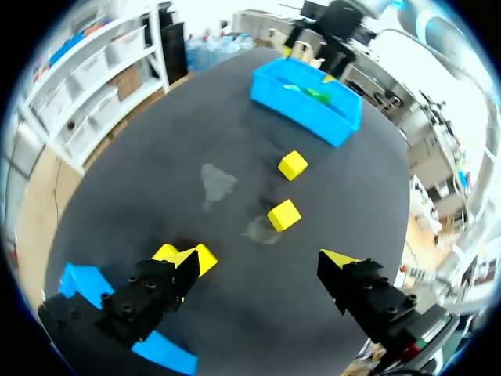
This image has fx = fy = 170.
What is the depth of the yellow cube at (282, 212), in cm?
22.7
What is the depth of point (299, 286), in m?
0.213
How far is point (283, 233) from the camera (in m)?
0.239
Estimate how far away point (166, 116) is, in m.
0.275
